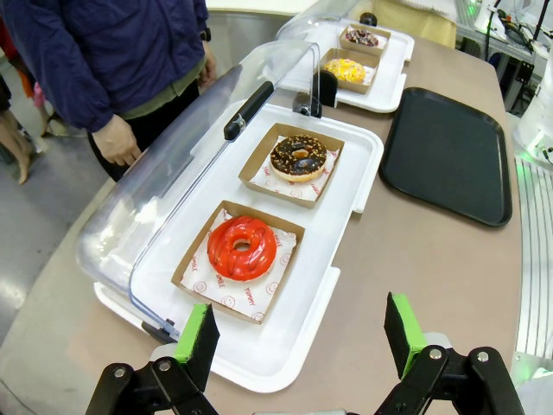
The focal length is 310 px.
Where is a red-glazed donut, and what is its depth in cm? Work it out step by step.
Pixel: (238, 265)
Endpoints: (207, 248), (276, 248)
Size in pixels = 276 − 207 = 69 px
Physical size ≈ 9.1 cm
Distance = focal length × physical size / size in pixels = 310 × 9.1 / 69 = 40.9 cm
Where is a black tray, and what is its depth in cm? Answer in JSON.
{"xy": [444, 159], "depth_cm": 53.5}
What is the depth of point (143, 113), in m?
0.58
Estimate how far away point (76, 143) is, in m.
2.03
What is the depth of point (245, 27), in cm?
119.0
